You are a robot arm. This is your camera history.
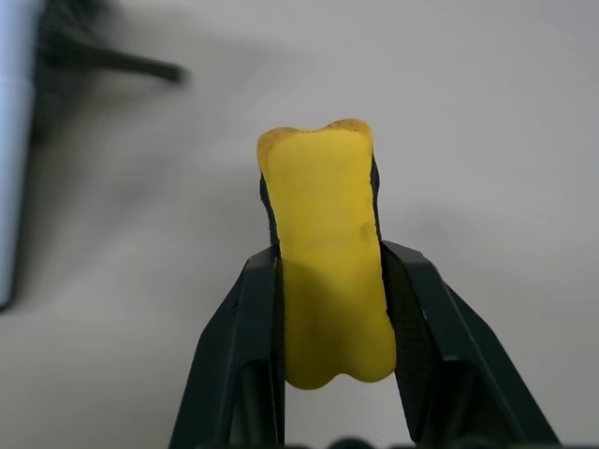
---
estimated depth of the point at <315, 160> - 92mm
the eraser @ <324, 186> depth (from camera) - 90mm
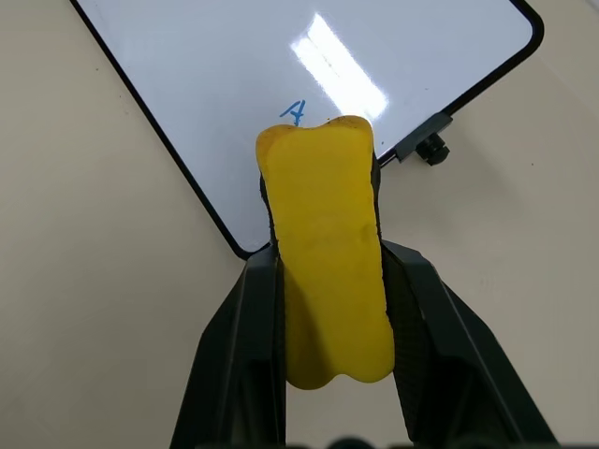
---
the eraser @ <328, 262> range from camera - 83mm
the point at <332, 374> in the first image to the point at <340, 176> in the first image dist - 46mm
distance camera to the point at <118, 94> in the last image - 249mm
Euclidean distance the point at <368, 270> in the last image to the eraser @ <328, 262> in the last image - 9mm
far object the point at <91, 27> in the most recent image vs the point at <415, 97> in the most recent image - The point at <91, 27> in the most recent image
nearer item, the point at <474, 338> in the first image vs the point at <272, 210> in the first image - The point at <474, 338> in the first image
